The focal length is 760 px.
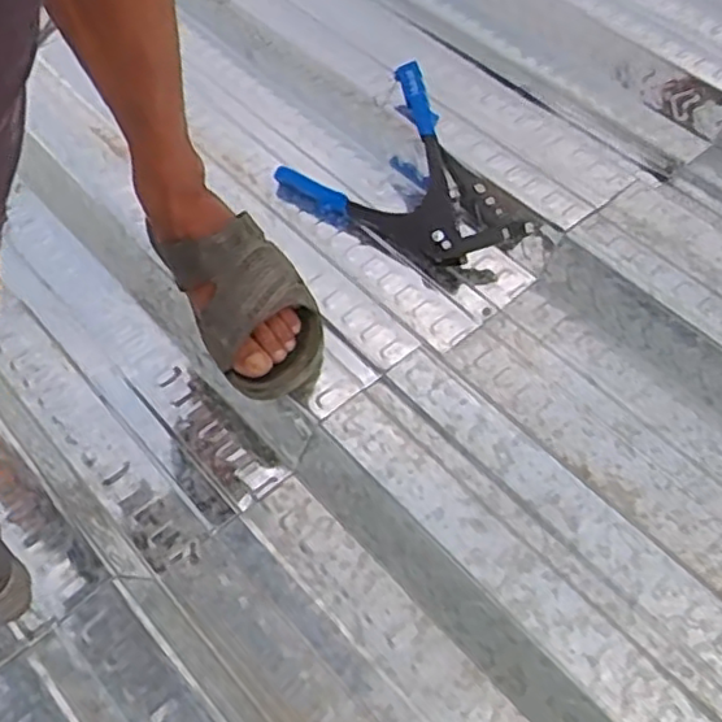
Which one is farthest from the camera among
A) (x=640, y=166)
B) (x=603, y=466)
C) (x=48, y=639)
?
(x=640, y=166)

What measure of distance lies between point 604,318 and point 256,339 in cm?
36.1

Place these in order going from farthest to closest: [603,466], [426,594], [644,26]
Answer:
[644,26], [603,466], [426,594]

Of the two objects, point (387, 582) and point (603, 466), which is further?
point (603, 466)

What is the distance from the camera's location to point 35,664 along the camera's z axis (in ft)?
1.77

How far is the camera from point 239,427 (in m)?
0.70

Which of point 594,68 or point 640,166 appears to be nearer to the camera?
point 640,166

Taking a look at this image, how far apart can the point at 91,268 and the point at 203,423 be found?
23.2 centimetres

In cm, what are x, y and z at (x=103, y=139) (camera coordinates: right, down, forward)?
(-28.7, -24.7, 85.1)

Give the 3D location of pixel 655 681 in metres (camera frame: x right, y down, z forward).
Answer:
(0.209, 0.227, 0.542)

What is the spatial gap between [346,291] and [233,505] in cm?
22.8

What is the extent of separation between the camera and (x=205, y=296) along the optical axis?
2.201ft

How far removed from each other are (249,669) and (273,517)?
125 millimetres

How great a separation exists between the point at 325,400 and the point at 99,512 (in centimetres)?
21.6

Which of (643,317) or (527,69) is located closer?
(643,317)

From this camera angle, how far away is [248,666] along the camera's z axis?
0.59 metres

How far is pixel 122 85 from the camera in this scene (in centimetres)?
57.8

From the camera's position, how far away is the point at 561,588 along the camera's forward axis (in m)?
0.58

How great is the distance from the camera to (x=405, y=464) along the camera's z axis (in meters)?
0.63

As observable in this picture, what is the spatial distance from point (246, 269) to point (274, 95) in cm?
41.7

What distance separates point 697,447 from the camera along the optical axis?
0.71 m

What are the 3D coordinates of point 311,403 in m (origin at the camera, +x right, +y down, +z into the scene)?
(-0.043, 0.037, 0.663)

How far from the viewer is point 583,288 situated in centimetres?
79.2
